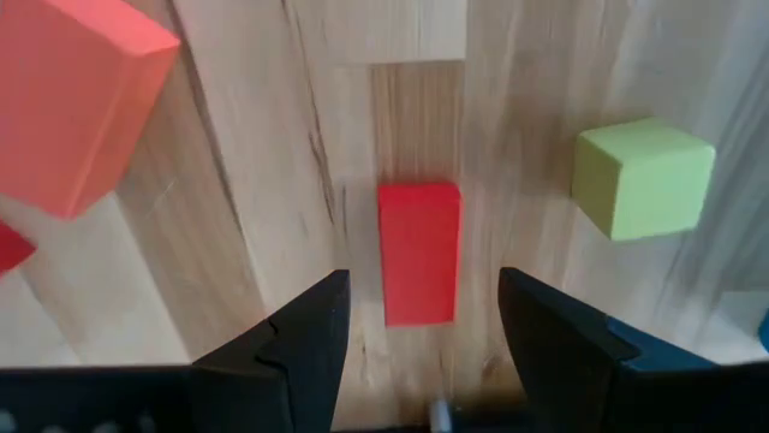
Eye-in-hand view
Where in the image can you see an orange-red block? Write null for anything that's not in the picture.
x=72, y=98

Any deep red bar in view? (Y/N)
Y

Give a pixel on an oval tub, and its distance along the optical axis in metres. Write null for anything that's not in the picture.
null

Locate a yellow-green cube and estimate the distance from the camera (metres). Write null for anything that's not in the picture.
x=642, y=178, 0.121 m

